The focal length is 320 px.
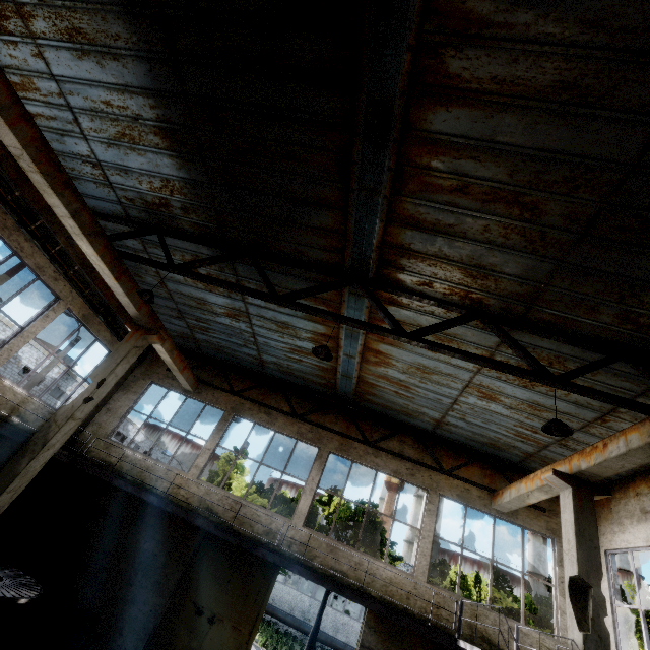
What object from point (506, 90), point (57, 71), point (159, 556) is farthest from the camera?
point (159, 556)

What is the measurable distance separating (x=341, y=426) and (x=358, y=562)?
4.35 metres

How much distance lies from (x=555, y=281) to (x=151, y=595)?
1341 centimetres

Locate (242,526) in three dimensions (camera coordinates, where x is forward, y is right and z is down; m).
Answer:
(10.72, -2.73, 6.65)

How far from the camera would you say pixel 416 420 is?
12.4 metres

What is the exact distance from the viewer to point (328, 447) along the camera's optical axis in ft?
40.3

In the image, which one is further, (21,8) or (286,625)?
(286,625)

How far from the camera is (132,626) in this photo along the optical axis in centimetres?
923

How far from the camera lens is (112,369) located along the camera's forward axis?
30.2 feet

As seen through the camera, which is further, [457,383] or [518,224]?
[457,383]

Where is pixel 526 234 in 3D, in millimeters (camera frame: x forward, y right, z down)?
(5629, 3492, -1574)

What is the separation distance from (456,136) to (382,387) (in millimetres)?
8261

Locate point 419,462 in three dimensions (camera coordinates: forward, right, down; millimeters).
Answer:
(11922, 3483, 5048)

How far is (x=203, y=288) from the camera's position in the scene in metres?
10.6

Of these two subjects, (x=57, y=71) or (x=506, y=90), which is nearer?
(x=506, y=90)

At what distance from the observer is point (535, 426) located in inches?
382

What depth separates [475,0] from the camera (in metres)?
3.84

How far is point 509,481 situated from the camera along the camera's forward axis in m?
11.5

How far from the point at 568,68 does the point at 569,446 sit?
999cm

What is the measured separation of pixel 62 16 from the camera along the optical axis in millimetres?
5621

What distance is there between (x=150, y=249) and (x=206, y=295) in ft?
6.93

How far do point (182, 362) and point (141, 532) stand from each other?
18.5 feet

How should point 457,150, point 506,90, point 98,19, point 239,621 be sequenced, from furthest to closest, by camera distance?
1. point 239,621
2. point 98,19
3. point 457,150
4. point 506,90
